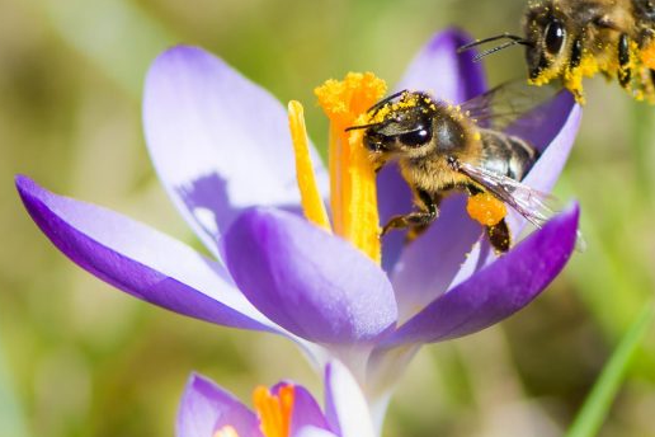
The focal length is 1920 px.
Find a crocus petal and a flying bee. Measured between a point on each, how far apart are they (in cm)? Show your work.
Crocus petal: pixel (140, 258), depth ≈ 10.1 cm
Flying bee: pixel (625, 31), depth ≈ 11.5 cm
Gap across the image ≈ 3.0 cm
Depth gap = 11.5 - 10.1 = 1.4 cm
Straight-line distance = sqrt(gap across the image^2 + depth gap^2) = sqrt(3.0^2 + 1.4^2) = 3.3 cm
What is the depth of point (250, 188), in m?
0.115
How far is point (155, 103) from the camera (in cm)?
11.2
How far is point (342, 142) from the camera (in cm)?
10.7
